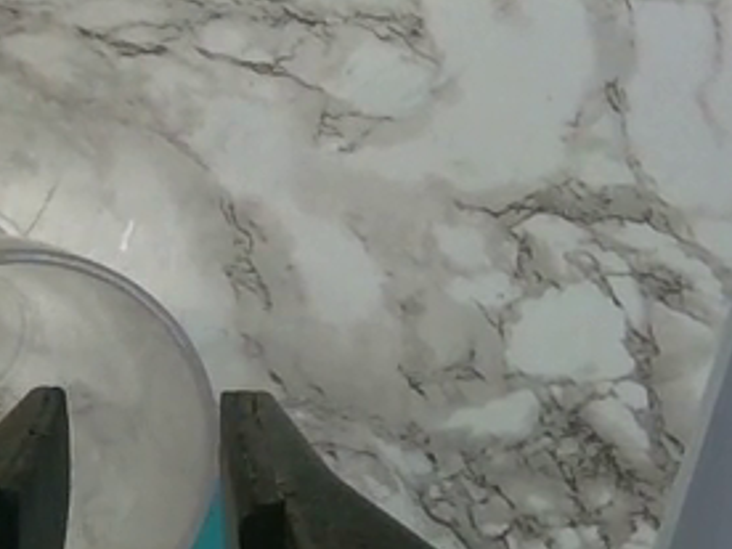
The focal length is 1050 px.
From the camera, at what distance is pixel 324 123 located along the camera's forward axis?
372mm

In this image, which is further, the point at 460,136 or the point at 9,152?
the point at 460,136

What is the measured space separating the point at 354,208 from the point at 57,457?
0.857 ft

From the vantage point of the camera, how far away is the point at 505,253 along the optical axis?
40.7 cm

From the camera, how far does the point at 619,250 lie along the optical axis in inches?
16.93

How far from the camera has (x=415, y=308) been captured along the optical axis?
392 millimetres

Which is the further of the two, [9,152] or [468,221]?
[468,221]

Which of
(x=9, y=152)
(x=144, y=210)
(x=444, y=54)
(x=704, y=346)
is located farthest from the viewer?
(x=704, y=346)

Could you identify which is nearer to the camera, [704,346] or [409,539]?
[409,539]

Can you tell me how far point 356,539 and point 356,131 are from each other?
0.295 m

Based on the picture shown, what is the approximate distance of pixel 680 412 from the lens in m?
0.448

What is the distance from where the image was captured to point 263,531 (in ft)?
0.307

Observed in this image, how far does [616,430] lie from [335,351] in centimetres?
12.7

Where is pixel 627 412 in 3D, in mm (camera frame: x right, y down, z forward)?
(102, 55, 437)

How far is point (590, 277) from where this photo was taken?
0.425 meters

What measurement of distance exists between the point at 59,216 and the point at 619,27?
22.9 cm

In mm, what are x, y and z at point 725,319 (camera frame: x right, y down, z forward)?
(144, 18, 455)

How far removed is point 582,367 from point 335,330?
0.107 m

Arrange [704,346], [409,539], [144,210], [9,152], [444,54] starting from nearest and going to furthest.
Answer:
[409,539] < [9,152] < [144,210] < [444,54] < [704,346]

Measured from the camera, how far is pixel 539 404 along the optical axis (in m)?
0.419

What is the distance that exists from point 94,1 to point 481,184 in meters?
0.157

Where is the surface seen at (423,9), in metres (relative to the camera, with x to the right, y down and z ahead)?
(0.019, -0.096, 0.386)

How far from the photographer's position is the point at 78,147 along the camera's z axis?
334 millimetres
